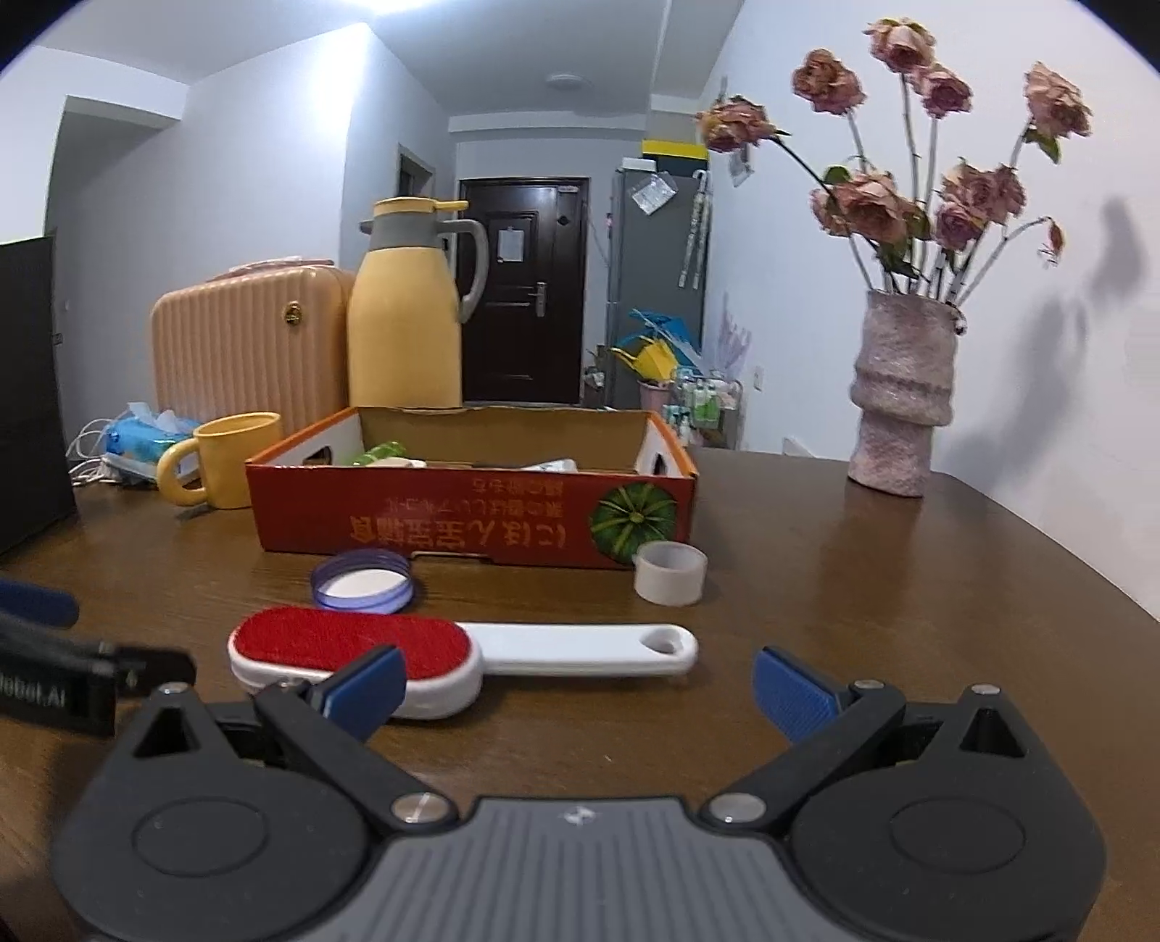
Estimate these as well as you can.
**Am I right that the tape roll is wider than 3.4 cm? Answer yes or no.**
yes

**The purple-rimmed lid or the brush handle, which one's closer? Answer in a sentence.**
The brush handle is in front.

**Give me the depth of the red cardboard box. Answer in a sentence.**
The red cardboard box sits about 35.6 cm away.

